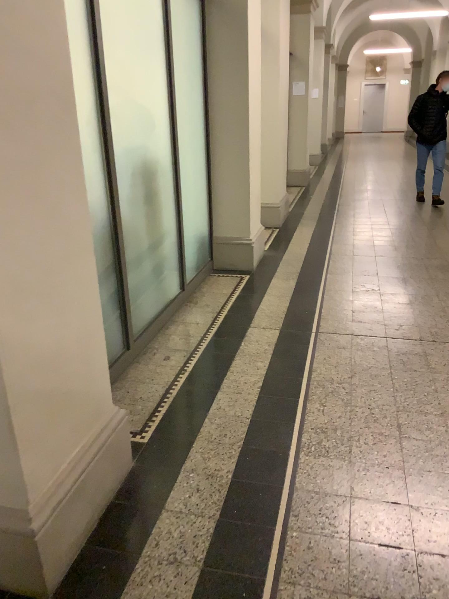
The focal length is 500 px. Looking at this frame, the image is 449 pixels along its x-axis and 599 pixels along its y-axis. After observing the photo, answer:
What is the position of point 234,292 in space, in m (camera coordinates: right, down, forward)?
(0.08, 0.00, 3.91)

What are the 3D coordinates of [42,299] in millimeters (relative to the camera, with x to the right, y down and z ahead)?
(-509, 18, 1397)

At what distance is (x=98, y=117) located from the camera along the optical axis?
2211 millimetres

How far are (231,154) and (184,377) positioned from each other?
2202 millimetres

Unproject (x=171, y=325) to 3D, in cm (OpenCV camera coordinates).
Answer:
(-35, 21, 330)

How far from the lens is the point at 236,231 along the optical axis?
4352mm

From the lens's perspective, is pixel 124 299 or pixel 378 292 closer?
pixel 124 299

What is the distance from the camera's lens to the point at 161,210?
3193 mm

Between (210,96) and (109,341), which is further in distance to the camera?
(210,96)

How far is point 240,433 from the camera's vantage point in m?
2.18

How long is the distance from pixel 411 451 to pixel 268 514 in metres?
0.68

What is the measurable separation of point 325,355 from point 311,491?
1.13m

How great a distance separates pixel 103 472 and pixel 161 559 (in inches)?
14.1

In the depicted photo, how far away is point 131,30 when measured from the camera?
8.50 ft

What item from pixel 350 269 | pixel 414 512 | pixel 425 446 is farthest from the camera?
pixel 350 269

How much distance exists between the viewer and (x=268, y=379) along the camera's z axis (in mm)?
2625

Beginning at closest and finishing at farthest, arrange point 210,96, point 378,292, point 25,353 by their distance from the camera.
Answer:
point 25,353
point 378,292
point 210,96

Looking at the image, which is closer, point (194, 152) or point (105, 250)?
point (105, 250)

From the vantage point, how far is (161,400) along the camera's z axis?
2434 millimetres

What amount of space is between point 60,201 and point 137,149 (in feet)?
4.64

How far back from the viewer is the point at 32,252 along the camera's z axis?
134cm

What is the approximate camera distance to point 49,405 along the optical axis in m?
1.46

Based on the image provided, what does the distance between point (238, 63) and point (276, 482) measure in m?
3.22
